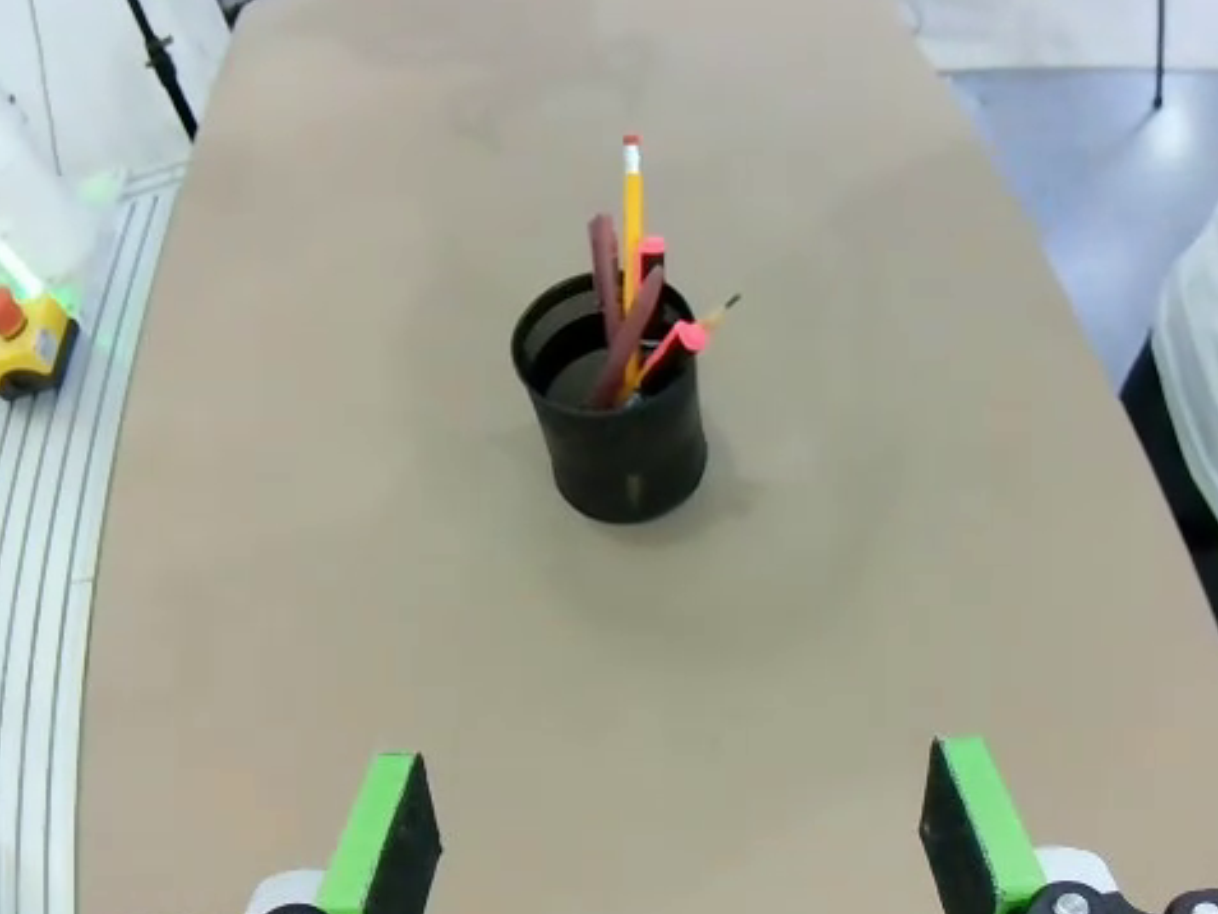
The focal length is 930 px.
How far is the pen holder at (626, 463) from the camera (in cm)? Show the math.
True span ≈ 12.2 cm
Edge pixels: (575, 277), (655, 513)
Span in the image = √((655 - 575)² + (513 - 277)²) = 249 px
Distance from the camera = focal length × true span / span in the image = 930 × 12.2 / 249 = 45.6 cm
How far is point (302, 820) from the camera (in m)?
0.41
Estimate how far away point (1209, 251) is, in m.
0.54
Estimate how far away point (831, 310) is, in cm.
52.9
